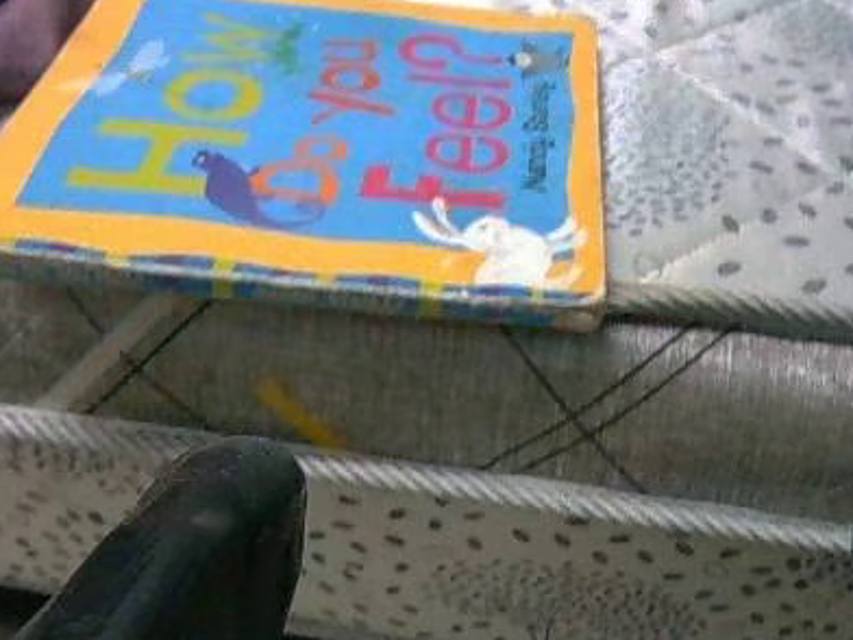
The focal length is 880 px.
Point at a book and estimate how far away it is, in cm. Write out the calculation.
Location: (292, 144)
Endpoints: (21, 105), (602, 176)
Span in the image = √((602 - 21)² + (176 - 105)²) = 585 px
Actual span ≈ 18.7 cm
Depth = focal length × actual span / span in the image = 880 × 18.7 / 585 = 28.1 cm
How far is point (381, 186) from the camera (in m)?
0.272
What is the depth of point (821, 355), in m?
0.264
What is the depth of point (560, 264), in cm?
25.5
